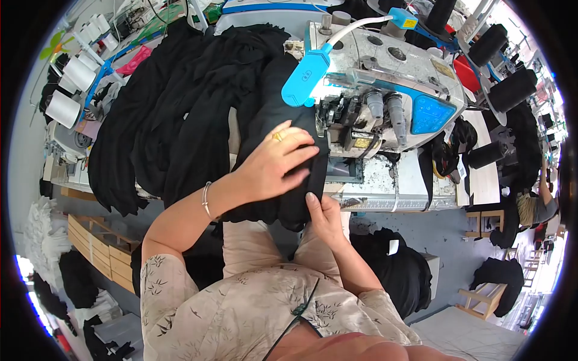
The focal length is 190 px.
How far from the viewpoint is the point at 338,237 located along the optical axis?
0.323 m

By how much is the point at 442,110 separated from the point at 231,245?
0.625 metres

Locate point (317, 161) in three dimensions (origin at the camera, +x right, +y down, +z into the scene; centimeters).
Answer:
(4.4, -3.6, 30.3)

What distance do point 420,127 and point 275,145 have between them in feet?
0.856

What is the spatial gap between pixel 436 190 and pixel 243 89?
56.8 centimetres

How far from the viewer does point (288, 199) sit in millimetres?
335

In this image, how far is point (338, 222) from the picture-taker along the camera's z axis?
1.044 ft

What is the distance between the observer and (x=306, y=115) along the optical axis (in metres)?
0.306

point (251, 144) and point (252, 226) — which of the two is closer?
point (251, 144)

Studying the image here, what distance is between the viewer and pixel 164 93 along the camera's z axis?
37.9 cm

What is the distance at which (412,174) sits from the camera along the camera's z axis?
398mm

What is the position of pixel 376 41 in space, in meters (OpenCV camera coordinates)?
(0.121, -0.202, 0.182)

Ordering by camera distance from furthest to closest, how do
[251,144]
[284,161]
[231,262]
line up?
1. [231,262]
2. [251,144]
3. [284,161]

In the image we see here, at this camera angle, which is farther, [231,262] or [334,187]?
[231,262]

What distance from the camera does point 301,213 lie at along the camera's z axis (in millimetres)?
349

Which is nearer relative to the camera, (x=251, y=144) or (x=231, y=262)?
(x=251, y=144)

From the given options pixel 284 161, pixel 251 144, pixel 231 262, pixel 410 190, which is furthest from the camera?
pixel 231 262

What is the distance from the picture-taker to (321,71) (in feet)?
0.585

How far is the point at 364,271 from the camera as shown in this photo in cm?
33.7

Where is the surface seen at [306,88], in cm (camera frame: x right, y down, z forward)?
(1.7, -10.6, 18.5)

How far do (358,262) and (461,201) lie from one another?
39.6 centimetres

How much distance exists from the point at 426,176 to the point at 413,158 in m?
0.061

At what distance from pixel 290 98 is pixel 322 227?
0.216 metres
